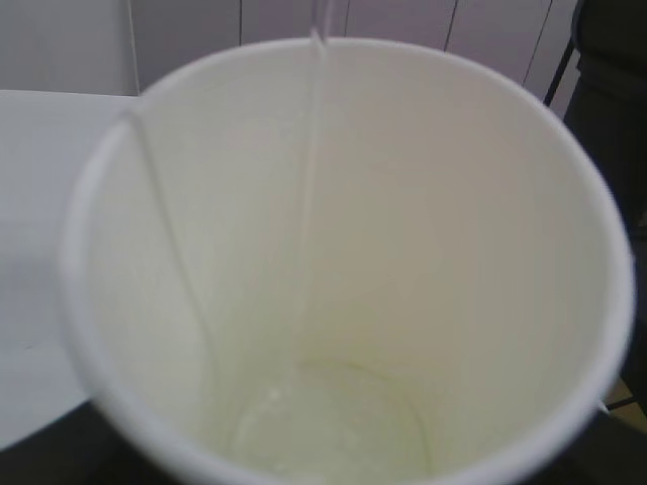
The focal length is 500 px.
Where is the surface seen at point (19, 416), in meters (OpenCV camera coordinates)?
(-0.158, 0.099, 0.260)

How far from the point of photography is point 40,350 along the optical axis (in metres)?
0.299

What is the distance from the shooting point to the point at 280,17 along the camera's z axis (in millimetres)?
1046

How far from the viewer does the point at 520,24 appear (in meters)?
1.104

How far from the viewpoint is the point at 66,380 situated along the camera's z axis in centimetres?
28.1

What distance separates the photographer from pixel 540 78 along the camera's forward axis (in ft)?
3.889

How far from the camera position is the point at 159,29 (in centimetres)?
105.2

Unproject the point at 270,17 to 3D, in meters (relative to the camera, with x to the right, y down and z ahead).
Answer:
(-0.111, -0.436, 1.045)

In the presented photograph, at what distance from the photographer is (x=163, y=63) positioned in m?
1.102

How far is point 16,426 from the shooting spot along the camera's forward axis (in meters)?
0.255

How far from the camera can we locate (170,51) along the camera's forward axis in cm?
108.4
